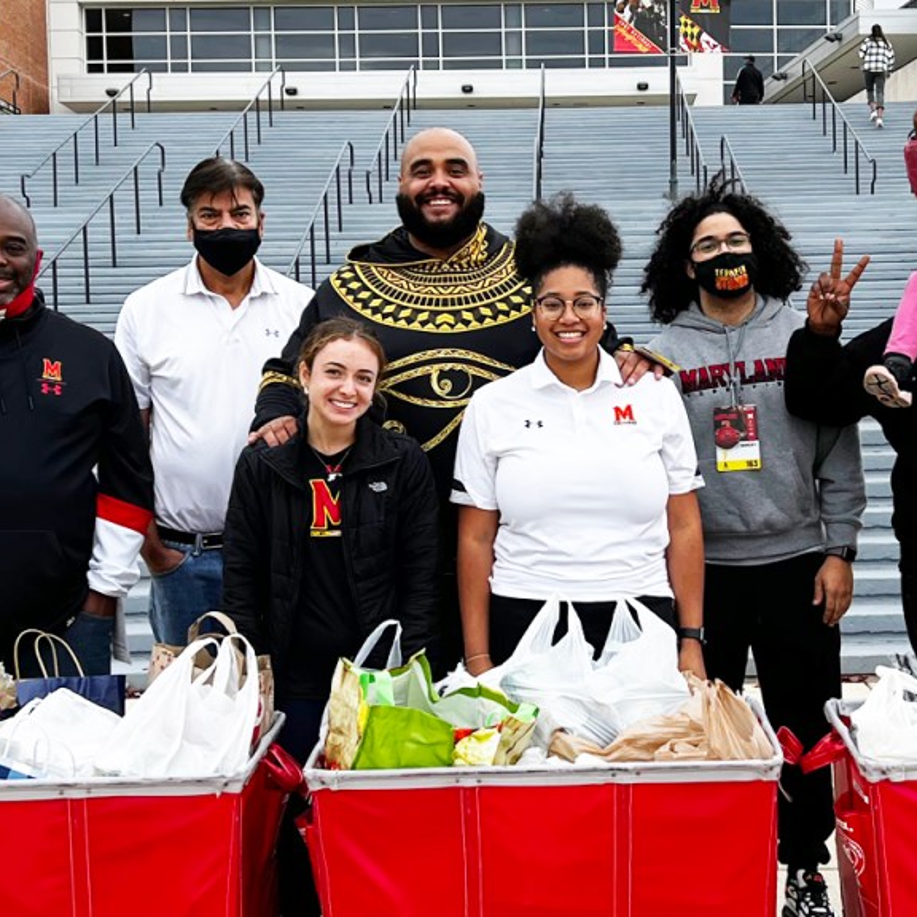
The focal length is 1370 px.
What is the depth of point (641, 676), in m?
3.14
